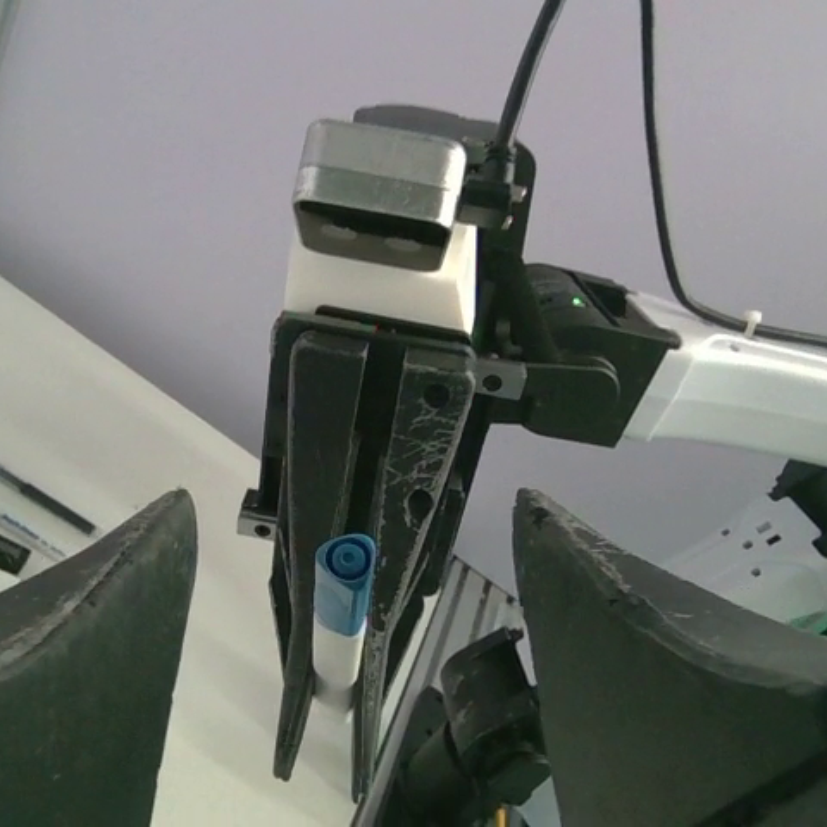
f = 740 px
How far to the left or right of where the gripper is pointing is the small blue pen cap at pixel (350, 552)? Answer in cm. Left: 0.1 centimeters.
Give the depth of the small blue pen cap at pixel (350, 552) relative to the camera. Answer in cm. 16.2 centimeters.
